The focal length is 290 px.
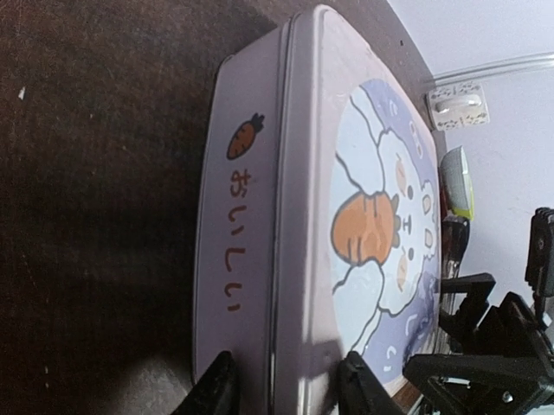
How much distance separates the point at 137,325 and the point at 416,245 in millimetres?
142

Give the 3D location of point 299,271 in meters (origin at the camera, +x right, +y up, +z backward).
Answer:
(0.004, -0.014, -0.072)

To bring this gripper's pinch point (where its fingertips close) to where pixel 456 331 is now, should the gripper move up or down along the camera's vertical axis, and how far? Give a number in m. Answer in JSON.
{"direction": "down", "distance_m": 0.051}

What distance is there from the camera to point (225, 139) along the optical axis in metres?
0.10

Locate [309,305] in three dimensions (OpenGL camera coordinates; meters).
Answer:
(0.006, -0.022, -0.071)

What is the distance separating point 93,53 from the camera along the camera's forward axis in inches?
3.18

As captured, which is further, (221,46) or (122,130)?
(221,46)

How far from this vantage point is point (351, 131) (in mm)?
97

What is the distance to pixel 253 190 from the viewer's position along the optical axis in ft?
0.28

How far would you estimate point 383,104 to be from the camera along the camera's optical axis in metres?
0.13

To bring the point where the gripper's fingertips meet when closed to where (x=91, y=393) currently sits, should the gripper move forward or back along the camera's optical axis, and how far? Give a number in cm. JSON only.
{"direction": "back", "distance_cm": 2.0}

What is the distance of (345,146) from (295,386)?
7.3 cm

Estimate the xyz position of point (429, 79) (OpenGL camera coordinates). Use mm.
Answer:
(313, 294, -530)

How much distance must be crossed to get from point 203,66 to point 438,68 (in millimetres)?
732

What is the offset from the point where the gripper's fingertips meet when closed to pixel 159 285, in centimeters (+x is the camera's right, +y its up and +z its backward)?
(-4.8, 2.7, -0.7)

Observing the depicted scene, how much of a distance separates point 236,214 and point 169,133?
4.8 cm

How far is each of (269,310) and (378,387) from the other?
0.04m

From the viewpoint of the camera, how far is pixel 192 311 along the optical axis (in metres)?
0.11

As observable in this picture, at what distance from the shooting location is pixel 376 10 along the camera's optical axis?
322 millimetres

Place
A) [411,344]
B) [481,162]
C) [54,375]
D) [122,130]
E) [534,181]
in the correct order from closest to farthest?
[54,375], [122,130], [411,344], [534,181], [481,162]

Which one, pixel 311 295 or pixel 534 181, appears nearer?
pixel 311 295

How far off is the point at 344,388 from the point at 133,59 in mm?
142

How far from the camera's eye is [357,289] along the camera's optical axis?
9.2 cm

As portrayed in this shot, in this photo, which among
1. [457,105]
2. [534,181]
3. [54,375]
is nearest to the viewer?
[54,375]

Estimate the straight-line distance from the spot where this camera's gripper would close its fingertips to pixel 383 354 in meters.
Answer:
0.05

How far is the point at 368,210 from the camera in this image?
102 mm

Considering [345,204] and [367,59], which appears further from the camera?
[367,59]
